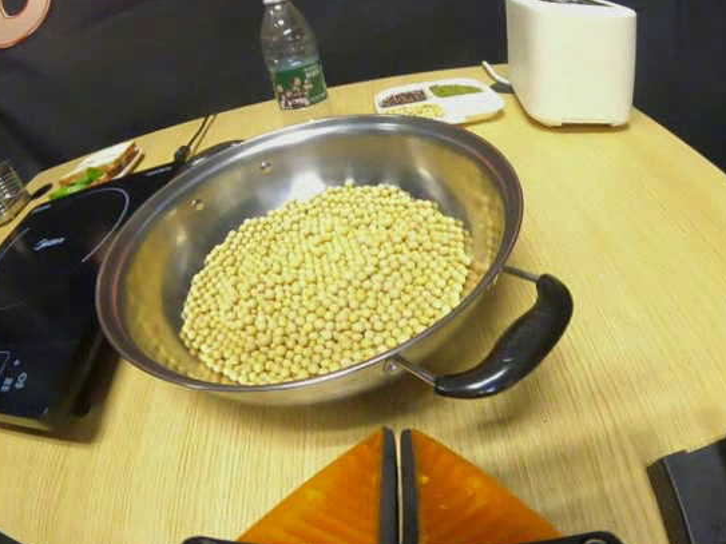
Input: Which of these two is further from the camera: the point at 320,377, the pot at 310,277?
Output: pot at 310,277
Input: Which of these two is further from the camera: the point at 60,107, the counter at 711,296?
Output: point at 60,107
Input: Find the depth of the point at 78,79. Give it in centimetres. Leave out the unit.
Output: 64.1
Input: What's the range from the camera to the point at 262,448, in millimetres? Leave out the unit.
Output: 189
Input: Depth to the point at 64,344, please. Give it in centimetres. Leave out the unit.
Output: 22.0
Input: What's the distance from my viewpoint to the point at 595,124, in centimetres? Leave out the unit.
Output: 39.3
